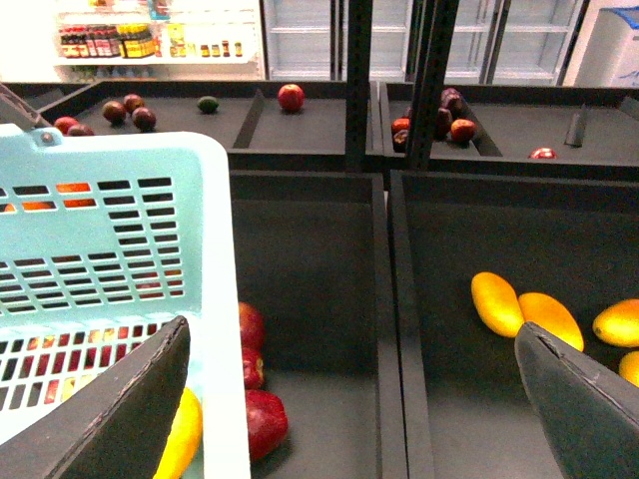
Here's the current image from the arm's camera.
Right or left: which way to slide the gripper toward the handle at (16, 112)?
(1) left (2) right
1
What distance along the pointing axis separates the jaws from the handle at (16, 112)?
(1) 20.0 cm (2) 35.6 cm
1
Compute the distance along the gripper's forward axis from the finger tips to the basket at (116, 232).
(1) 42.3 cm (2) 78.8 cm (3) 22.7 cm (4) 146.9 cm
3
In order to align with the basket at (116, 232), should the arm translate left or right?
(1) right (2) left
2
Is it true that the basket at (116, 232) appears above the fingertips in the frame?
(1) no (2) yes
2
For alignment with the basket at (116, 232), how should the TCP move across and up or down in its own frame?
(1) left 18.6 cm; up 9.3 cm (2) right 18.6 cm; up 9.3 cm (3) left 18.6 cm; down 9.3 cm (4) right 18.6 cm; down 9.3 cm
3
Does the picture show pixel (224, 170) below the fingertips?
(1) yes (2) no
2
